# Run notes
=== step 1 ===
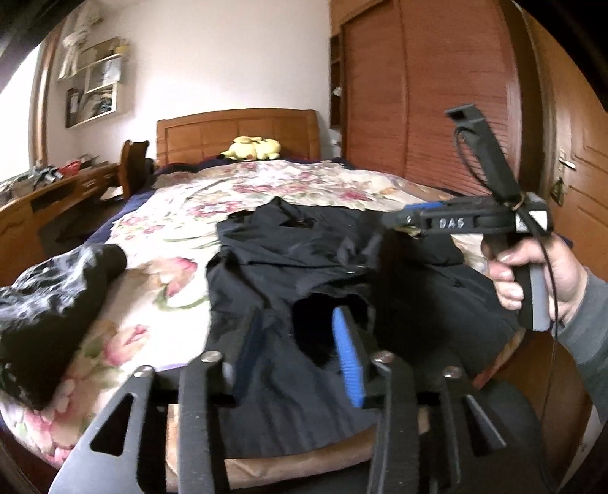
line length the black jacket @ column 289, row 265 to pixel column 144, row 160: 150 cm
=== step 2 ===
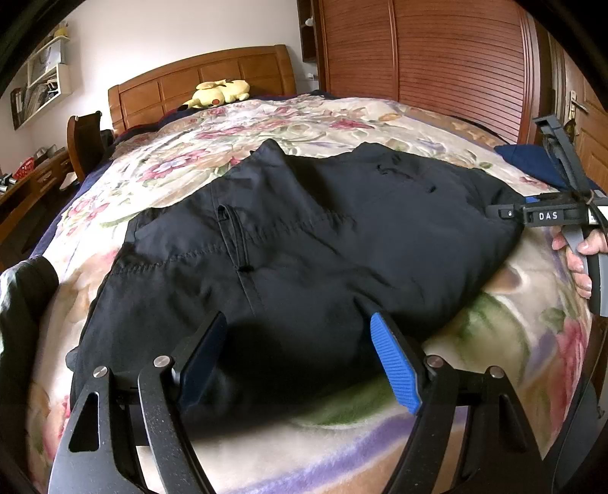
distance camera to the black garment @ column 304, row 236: 20 cm
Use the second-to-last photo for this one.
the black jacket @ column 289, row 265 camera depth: 41 cm
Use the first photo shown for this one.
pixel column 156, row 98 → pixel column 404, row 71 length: 190 cm
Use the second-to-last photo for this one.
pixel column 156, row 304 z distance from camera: 32 cm
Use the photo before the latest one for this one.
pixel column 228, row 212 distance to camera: 73 cm
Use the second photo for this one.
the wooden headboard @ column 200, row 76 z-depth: 122 cm
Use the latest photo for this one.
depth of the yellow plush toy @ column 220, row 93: 120 cm
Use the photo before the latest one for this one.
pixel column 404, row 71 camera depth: 94 cm
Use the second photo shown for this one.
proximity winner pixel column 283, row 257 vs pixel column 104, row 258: Pixel column 283, row 257
